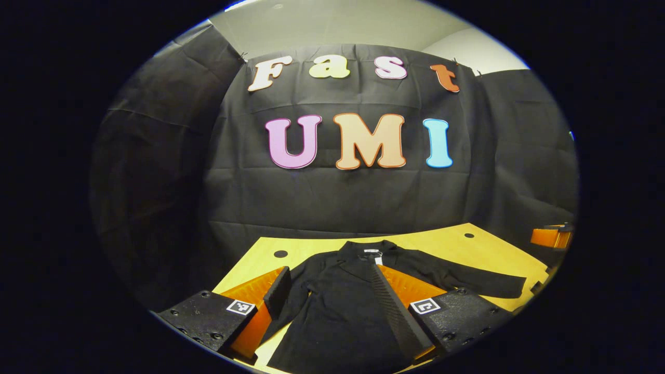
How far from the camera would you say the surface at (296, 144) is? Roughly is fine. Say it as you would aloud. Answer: seventy-six centimetres
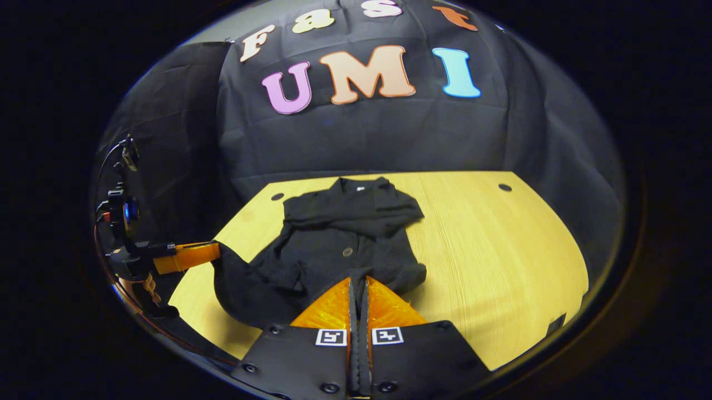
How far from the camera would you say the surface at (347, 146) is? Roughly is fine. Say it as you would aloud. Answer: seventy-eight centimetres
